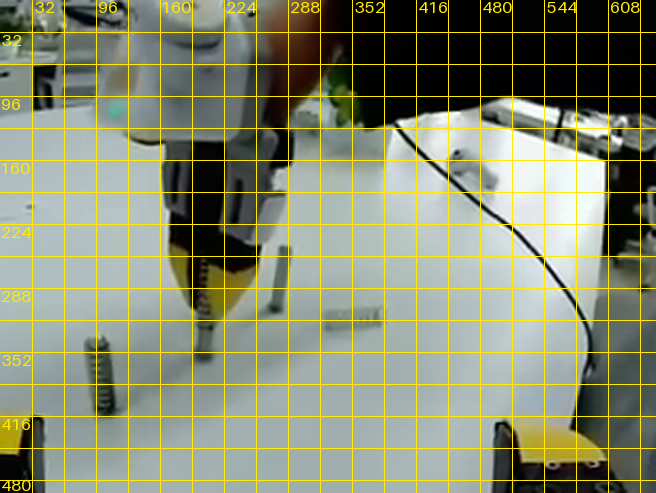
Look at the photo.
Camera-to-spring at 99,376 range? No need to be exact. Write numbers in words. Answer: Two hundred twenty-eight millimetres.
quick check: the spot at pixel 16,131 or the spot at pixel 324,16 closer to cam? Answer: The spot at pixel 324,16.
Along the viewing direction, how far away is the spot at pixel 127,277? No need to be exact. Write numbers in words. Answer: Three hundred eighty-four millimetres.
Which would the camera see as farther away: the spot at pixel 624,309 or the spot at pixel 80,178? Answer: The spot at pixel 624,309.
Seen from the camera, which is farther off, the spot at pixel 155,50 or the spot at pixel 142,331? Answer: The spot at pixel 142,331.
